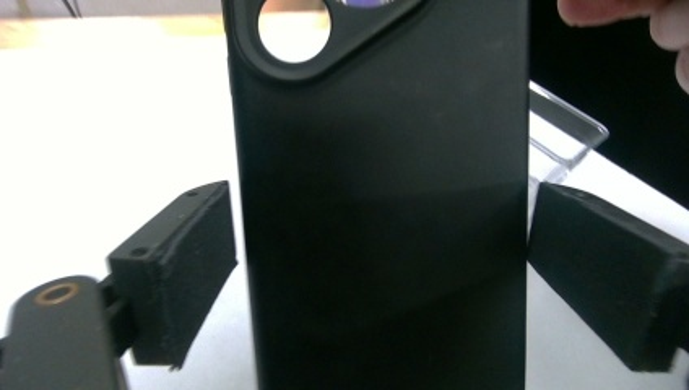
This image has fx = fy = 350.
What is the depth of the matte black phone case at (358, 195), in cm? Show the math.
True size ≈ 7.2 cm
Endpoints: (242, 195), (525, 195)
Size in the image = 525 - 242 = 283 px
Depth = focal length * true size / size in the image = 350 * 7.2 / 283 = 8.9 cm
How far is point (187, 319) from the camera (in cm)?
7.2
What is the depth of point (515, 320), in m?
0.089
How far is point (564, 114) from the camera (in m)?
0.296
